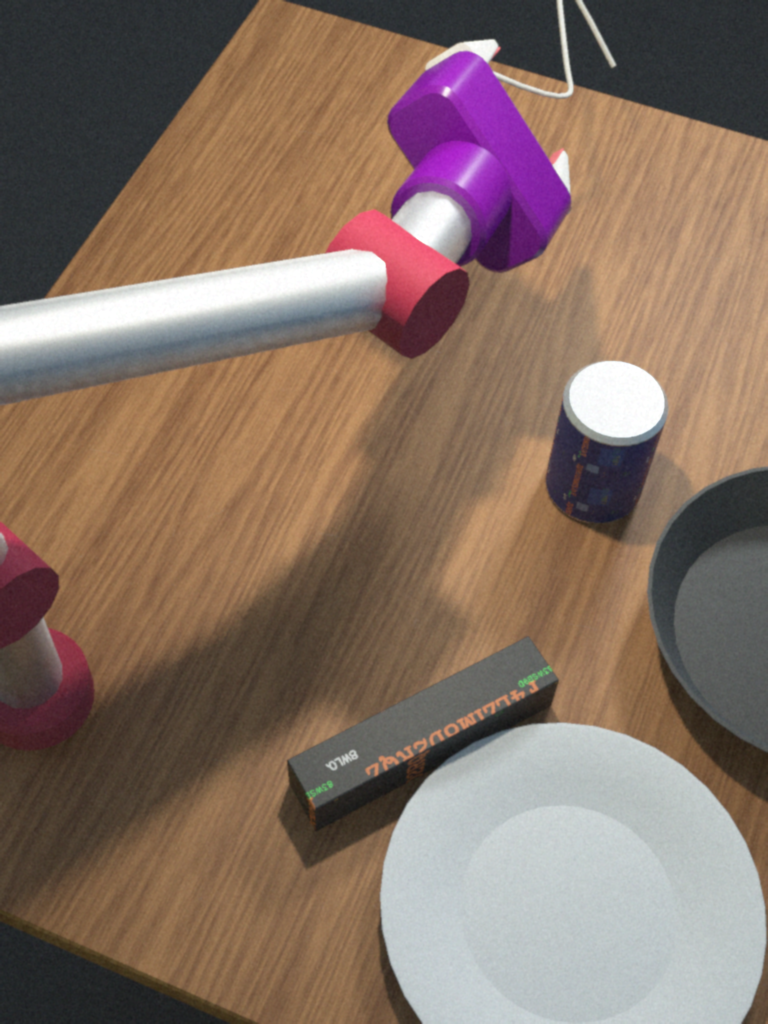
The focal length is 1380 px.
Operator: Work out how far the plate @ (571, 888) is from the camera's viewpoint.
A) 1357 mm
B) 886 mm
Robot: B
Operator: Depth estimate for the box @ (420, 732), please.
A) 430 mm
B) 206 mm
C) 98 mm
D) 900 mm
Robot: D
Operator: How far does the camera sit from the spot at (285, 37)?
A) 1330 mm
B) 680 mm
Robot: A
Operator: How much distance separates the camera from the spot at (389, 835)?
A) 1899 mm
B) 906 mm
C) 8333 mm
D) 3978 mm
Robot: B
